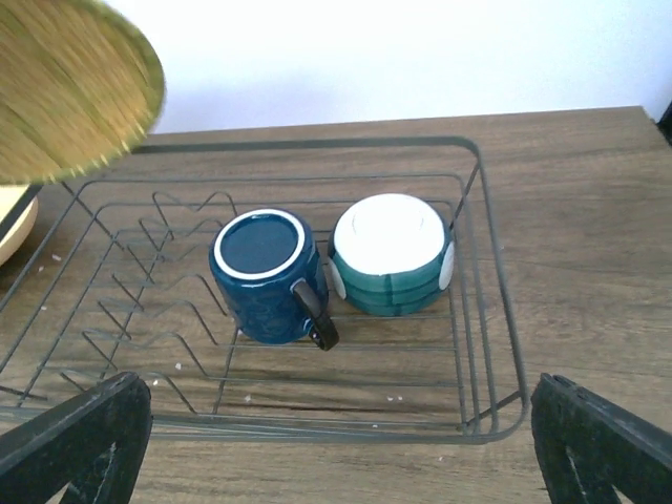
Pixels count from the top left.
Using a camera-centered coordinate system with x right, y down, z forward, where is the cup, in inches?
(1.8, -0.1, 12.8)

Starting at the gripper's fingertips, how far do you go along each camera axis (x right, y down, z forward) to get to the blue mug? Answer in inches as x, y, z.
(-2.1, -0.9, 8.1)

